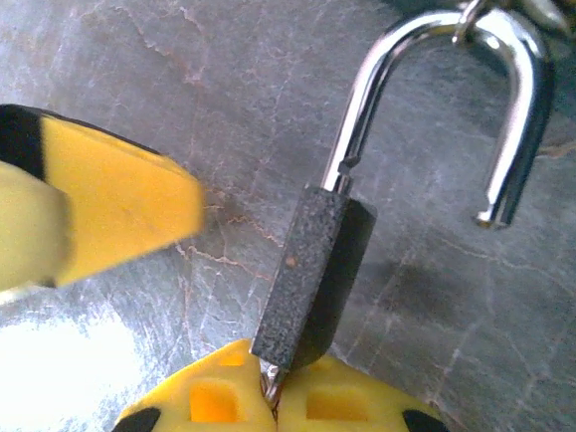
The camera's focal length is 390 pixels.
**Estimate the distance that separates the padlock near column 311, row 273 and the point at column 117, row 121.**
about 165mm

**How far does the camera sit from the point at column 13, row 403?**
about 219mm

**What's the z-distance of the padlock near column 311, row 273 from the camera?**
about 65mm

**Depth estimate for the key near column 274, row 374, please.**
about 72mm

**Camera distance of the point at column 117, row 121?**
about 192mm

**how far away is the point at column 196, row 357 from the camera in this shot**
about 136mm

